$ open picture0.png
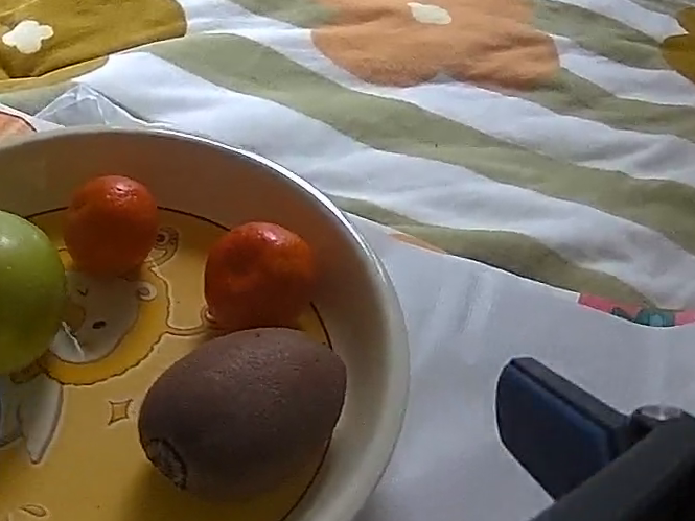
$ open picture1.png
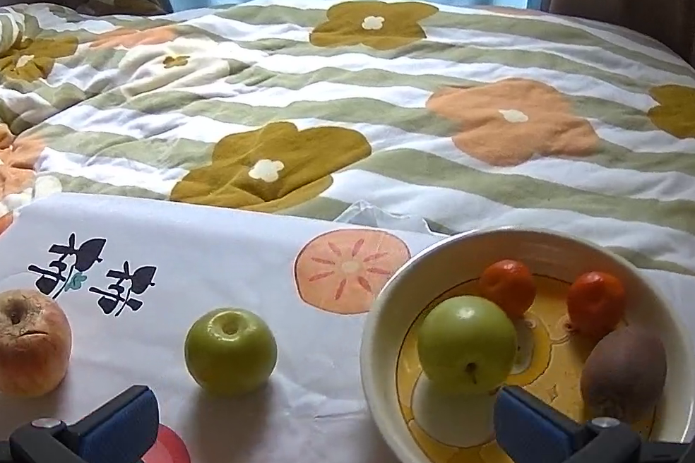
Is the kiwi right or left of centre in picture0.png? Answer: Left
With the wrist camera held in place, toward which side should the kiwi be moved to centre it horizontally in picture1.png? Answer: Left
